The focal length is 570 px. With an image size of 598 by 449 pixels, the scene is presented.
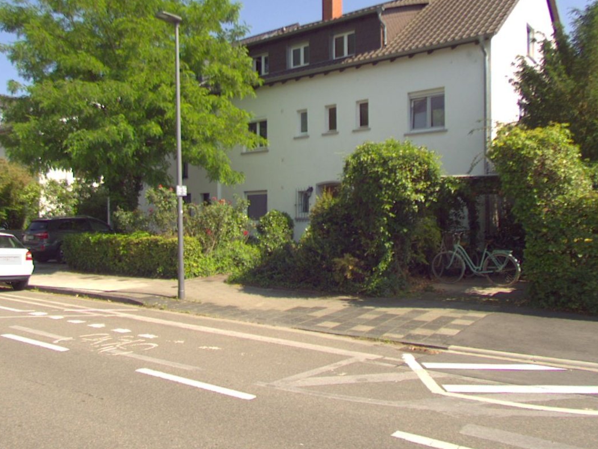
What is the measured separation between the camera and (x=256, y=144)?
1826 cm

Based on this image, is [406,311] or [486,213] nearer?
[406,311]

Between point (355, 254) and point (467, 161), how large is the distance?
19.5 ft

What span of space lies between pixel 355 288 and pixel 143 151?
27.9 feet

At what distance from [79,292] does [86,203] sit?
650 inches

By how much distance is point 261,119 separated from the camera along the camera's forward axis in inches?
823

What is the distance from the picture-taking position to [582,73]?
12.6 meters

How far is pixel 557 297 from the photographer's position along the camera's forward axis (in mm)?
9546

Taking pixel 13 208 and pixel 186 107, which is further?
pixel 13 208

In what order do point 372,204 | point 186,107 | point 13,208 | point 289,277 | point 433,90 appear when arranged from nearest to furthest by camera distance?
point 372,204, point 289,277, point 186,107, point 433,90, point 13,208

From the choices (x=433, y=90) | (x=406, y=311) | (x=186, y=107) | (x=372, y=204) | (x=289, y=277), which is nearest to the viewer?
(x=406, y=311)

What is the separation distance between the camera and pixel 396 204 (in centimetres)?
1138

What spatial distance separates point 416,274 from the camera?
12.8 metres

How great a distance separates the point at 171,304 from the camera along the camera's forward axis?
11.4 metres

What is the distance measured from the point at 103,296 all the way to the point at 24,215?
51.9 ft

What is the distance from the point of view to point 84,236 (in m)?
17.7

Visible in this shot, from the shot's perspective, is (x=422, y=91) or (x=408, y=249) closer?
(x=408, y=249)

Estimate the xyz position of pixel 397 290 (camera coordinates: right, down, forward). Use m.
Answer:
(1.95, 1.27, 11.57)

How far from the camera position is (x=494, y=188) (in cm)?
1114

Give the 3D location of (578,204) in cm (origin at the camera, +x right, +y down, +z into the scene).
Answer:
(435, -31, 926)

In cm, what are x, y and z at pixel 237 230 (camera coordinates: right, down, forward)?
(-189, 17, 1704)

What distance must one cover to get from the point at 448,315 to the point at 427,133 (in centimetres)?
895

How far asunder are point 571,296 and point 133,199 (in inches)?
521
